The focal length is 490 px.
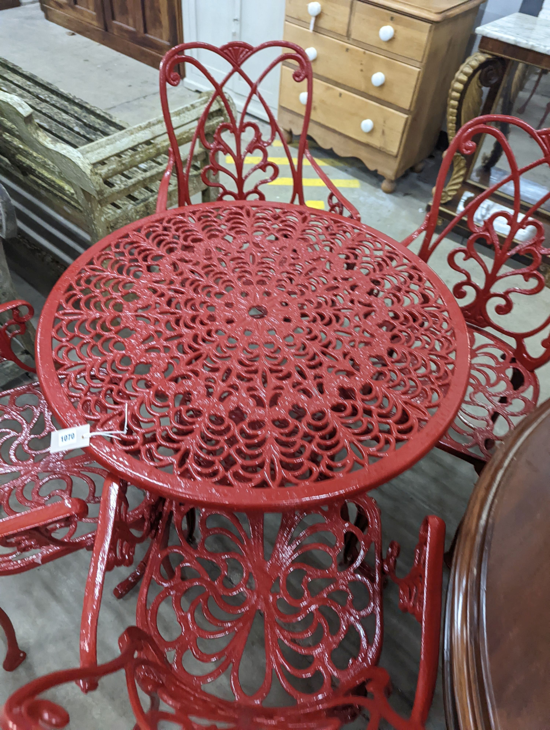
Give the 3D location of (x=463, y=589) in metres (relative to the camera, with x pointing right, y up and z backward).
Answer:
(0.25, -0.30, -0.65)

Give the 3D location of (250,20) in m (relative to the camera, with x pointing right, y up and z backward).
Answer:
(-0.16, 2.22, -3.13)

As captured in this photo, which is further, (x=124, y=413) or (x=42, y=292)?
(x=42, y=292)

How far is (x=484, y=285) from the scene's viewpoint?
58.5 inches

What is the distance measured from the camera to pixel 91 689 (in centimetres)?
67

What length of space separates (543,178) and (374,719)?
2.30 m

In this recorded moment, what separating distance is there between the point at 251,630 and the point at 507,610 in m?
0.92

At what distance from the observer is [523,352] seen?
142cm

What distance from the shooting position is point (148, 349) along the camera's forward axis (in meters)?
1.06

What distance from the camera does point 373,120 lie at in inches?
104

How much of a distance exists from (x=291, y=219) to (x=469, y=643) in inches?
45.7

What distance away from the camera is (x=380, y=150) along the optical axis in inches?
108

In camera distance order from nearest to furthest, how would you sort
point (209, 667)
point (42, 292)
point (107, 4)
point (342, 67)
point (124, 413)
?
point (124, 413), point (209, 667), point (42, 292), point (342, 67), point (107, 4)

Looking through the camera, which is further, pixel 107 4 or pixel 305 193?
pixel 107 4

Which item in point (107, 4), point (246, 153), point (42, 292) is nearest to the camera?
point (246, 153)

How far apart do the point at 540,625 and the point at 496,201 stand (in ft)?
8.26

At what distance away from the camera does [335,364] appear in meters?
1.04

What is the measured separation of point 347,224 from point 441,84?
5.85 ft

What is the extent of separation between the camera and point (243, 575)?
1.13 metres

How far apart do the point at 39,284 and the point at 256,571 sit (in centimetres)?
175

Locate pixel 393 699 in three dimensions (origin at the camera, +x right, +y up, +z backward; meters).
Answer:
(0.30, -0.85, -1.23)

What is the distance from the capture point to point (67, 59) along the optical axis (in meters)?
3.99

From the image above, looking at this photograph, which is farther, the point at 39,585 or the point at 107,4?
the point at 107,4
